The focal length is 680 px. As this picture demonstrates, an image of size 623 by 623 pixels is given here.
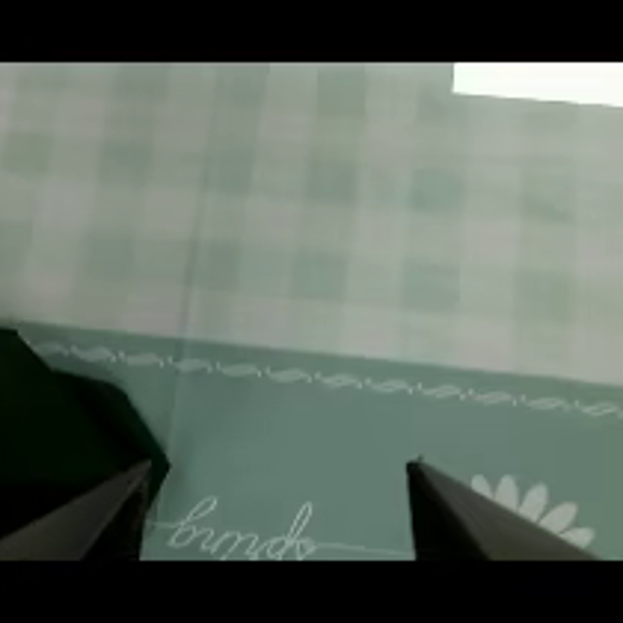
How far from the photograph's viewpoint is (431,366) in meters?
0.489

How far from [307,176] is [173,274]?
128 mm

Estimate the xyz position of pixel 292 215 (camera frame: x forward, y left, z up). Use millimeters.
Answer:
(526, 15, 74)

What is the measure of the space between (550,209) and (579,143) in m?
0.058

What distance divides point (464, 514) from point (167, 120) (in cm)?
46.6

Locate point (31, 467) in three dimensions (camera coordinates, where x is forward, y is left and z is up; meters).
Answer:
(0.459, 0.195, -0.108)

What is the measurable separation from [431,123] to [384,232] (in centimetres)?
9.9

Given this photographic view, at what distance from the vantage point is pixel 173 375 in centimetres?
49.1

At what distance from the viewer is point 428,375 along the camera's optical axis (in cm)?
48.7

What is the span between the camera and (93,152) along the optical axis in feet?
1.772

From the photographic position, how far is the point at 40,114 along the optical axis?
0.549 m

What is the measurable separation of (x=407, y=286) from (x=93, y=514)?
0.386 metres

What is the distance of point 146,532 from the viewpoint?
1.511 ft

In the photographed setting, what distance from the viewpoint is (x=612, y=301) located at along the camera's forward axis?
50.2 cm

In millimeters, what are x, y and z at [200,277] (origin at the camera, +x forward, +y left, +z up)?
(512, 84, 26)

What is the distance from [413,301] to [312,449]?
13.2 cm

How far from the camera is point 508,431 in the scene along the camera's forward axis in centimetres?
47.4

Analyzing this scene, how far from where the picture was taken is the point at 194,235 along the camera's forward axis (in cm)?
52.2
